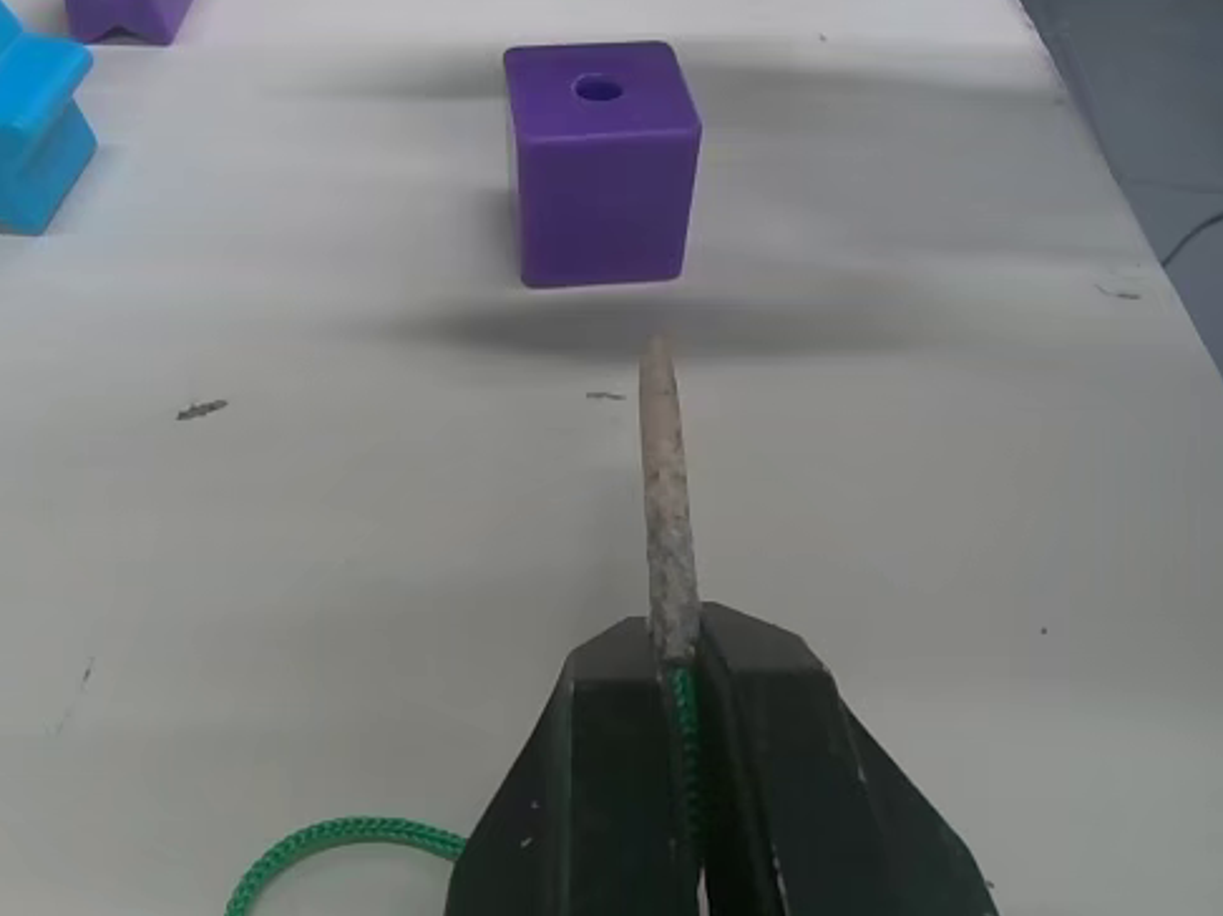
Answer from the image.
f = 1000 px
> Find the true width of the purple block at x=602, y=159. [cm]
2.9
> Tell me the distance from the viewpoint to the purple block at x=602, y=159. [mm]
157
